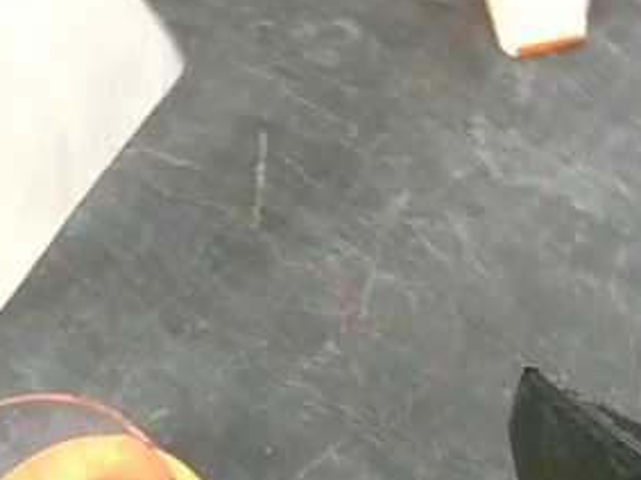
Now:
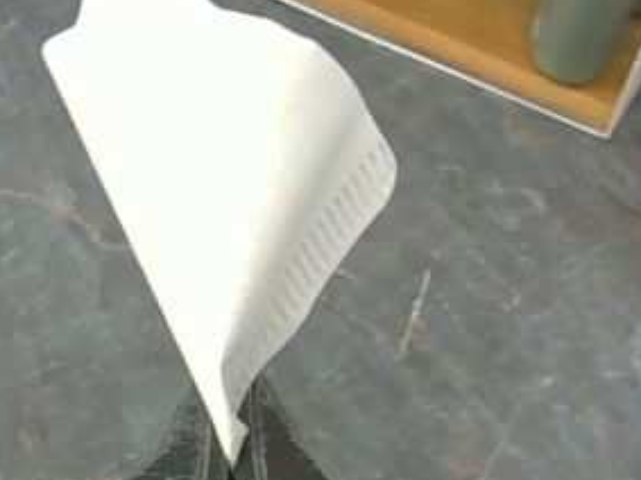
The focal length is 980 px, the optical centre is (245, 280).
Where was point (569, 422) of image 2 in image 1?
[431, 232]
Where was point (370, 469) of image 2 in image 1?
[255, 340]
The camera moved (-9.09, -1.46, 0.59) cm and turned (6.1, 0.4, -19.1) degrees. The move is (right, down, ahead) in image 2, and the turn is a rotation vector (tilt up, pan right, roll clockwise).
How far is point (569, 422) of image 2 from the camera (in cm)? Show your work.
Same point in image 1: (431, 232)
Lens distortion: small
With the camera's turn undone = (431, 232) rotated by (-6.1, -0.4, 19.1) degrees = (413, 397)
Disparity in x = 413 - 569 = -156 px
Pixels from centre = 413 - 245 = 168 px
Depth = (focal length * move right - pixels from centre * move ahead) / disparity = (980 * (-9.09) - 168 * 0.59) / (-156) = (-8908.2 - 99.12) / (-156) = -9007.32 / (-156) = 57.7 cm
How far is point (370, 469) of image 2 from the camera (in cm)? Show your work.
Same point in image 1: (255, 340)
Lens distortion: small
With the camera's turn undone = (255, 340) rotated by (-6.1, -0.4, 19.1) degrees = (211, 443)
Disparity in x = 211 - 370 = -159 px
Pixels from centre = 211 - 245 = -34 px
Depth = (focal length * move right - pixels from centre * move ahead) / disparity = (980 * (-9.09) - (-34) * 0.59) / (-159) = (-8908.2 - (-20.06)) / (-159) = -8888.14 / (-159) = 55.9 cm
